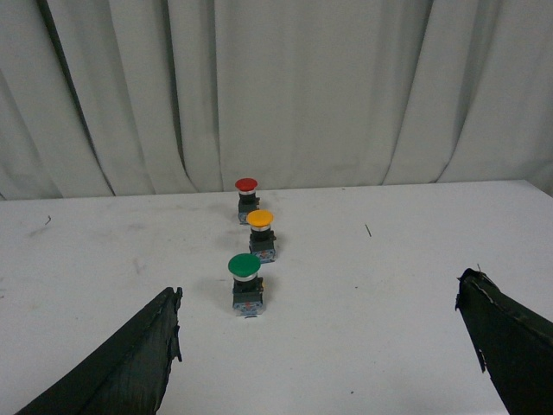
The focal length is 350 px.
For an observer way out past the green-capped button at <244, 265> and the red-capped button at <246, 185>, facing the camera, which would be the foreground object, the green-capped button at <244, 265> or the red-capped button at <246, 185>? The red-capped button.
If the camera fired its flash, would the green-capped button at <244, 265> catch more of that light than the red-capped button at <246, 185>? Yes.
